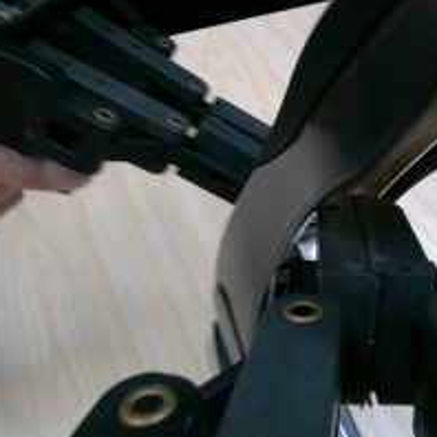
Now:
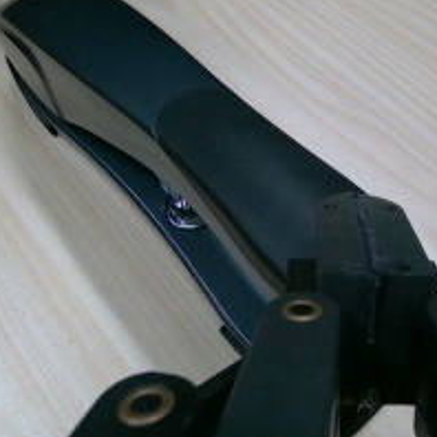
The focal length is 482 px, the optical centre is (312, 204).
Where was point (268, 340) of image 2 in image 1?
on the gripper
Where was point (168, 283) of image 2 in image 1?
out of view
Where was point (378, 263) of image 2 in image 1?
on the gripper
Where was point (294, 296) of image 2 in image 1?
on the gripper
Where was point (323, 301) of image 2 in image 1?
on the gripper
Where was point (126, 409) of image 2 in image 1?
on the gripper
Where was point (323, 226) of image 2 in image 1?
on the gripper
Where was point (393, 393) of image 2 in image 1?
on the gripper
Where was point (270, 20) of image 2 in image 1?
out of view
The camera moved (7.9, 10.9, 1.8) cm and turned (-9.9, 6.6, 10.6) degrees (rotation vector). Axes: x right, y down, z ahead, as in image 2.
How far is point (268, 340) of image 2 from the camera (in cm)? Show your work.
In image 1: it moves with the camera, so can't triangulate
Depth ≈ 6.6 cm
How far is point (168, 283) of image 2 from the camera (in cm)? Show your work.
In image 1: out of view, so can't triangulate
Depth ≈ 20.1 cm
